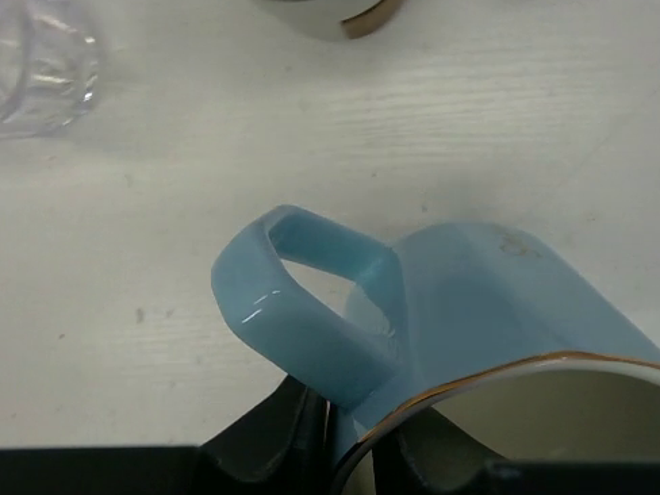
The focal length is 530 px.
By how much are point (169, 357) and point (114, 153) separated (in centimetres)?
10.0

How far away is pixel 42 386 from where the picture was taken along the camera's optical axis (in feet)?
0.900

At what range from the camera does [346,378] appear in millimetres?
98

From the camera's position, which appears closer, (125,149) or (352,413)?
(352,413)

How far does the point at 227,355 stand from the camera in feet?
0.842

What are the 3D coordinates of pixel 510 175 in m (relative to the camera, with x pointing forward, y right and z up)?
(0.225, 0.077, 0.031)

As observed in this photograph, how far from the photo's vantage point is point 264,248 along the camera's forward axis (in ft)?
0.327

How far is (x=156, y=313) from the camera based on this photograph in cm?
25.9

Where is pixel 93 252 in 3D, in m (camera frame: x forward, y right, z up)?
(0.258, -0.113, -0.002)

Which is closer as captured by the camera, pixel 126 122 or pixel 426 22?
pixel 426 22

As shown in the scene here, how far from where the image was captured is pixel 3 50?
249 millimetres

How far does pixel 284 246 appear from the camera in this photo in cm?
13.3

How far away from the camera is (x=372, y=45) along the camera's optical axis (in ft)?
0.739

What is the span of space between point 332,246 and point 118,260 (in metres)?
0.149

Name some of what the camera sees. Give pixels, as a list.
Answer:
- light blue mug (476, 317)

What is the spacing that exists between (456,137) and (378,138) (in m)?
0.033

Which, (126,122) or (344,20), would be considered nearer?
(344,20)

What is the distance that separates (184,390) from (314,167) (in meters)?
0.127
